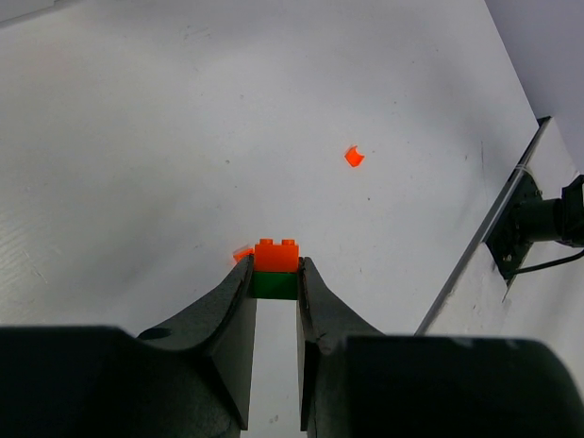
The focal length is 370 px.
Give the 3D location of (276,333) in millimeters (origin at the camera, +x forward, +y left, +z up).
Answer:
(323, 13, -100)

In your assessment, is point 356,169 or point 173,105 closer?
point 173,105

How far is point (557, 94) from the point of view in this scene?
687mm

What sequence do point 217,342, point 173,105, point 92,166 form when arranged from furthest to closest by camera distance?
point 173,105
point 92,166
point 217,342

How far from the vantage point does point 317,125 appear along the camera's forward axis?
380mm

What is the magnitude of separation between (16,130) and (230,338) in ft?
0.799

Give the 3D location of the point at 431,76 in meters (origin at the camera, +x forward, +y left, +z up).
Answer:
(0.510, -0.194, 0.197)

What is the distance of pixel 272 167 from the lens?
0.341 meters

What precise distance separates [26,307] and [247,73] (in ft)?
0.829

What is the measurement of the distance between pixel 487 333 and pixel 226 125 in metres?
0.443

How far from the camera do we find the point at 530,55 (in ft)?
2.209

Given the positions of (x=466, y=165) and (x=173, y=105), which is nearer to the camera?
(x=173, y=105)

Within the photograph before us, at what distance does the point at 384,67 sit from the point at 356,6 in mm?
79

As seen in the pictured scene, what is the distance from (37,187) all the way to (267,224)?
6.82 inches

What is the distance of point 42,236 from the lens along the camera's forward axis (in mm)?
235

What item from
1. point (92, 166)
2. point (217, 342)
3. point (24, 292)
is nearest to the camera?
point (217, 342)

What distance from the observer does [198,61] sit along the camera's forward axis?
0.313 m

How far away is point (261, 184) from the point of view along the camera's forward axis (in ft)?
1.093

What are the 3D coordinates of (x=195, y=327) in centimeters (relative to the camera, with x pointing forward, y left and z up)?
(7.8, 2.0, -2.3)

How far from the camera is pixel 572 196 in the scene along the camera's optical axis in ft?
1.623

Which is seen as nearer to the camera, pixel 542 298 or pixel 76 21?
pixel 76 21

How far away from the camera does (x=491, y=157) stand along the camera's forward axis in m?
0.578

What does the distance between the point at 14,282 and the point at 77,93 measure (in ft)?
0.435
